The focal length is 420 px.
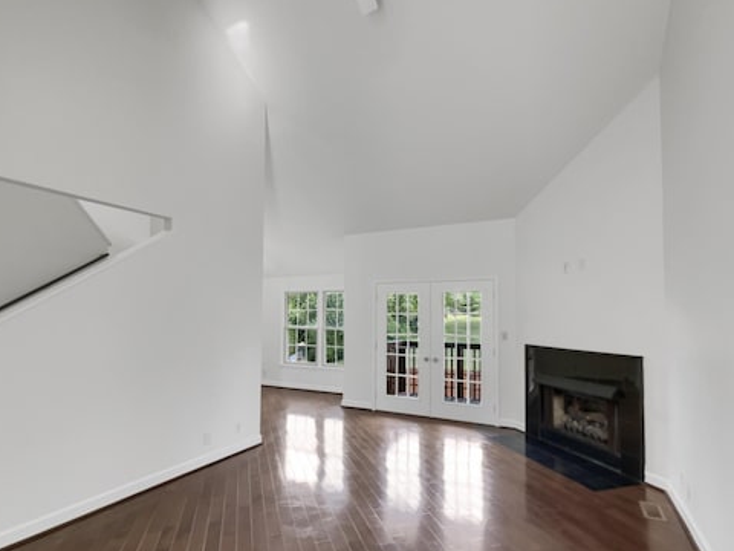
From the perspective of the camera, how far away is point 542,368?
195 inches

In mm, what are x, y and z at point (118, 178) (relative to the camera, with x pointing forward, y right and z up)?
(3427, -1999, 771)

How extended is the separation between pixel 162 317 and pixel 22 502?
1.58 m

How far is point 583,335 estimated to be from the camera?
14.5ft

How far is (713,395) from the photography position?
2443 millimetres

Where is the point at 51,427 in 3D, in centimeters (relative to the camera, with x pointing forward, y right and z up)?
(287, -220, -107)

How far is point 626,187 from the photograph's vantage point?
4.02 meters

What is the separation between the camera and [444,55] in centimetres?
388

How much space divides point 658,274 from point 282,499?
12.4ft

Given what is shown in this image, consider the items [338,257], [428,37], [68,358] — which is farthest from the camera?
[338,257]

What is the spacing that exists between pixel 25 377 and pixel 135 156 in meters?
1.88

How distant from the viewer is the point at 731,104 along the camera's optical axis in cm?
220

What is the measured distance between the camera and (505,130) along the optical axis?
14.5 feet

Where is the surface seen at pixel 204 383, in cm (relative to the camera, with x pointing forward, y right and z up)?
(406, -160, -107)

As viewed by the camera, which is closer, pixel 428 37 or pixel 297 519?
pixel 297 519

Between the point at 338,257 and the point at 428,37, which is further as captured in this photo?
the point at 338,257

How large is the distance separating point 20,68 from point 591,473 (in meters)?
5.58

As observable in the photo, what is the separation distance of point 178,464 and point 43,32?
3.51m

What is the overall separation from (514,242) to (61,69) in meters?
5.01

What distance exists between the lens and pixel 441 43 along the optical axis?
380 centimetres

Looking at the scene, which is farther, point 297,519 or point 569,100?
point 569,100

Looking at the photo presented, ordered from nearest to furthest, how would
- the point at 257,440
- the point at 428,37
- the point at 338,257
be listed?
the point at 428,37 → the point at 257,440 → the point at 338,257

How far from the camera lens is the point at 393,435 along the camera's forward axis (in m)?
5.16
